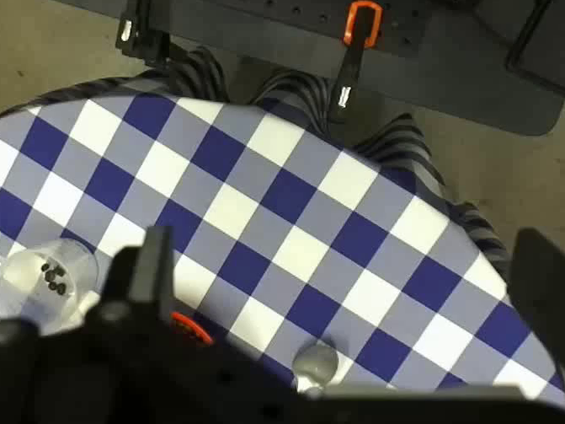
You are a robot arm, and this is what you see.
What's the distance between the spot at pixel (173, 391) and the spot at pixel (93, 416), in centimetres? Roughly is fine. Digits only.
Answer: 3
How far into the scene is the jug near (42, 288), counting from the camera, in centimetres? Roughly is fine. Digits only.
Answer: 64
The spot at pixel (54, 41) from the jug near (42, 288), distance, in centimetres? Roughly is fine. Digits only.
Answer: 85
How much greater is the camera distance to the spot at pixel (528, 366) than to the spot at pixel (93, 416), in centimetres? Roughly is fine. Digits only.
Answer: 52
Given the spot at pixel (302, 105) and the spot at pixel (394, 319), return the one farther from the camera.
Answer: spot at pixel (302, 105)
So how far away from us is the spot at pixel (173, 391) in this picture, in centimetres? Roughly is fine. Digits only.
Answer: 9
